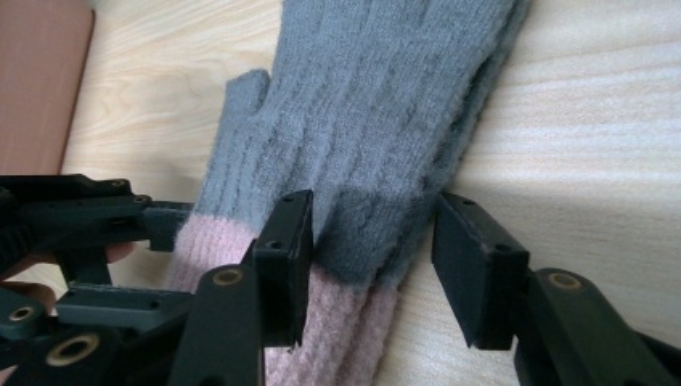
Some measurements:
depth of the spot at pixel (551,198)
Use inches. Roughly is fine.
About 4in
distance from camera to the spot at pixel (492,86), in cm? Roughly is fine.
About 11cm
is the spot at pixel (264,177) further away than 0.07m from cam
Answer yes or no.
Yes
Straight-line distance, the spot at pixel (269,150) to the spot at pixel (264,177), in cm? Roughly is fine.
About 1cm
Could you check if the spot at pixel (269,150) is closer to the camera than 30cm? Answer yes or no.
Yes
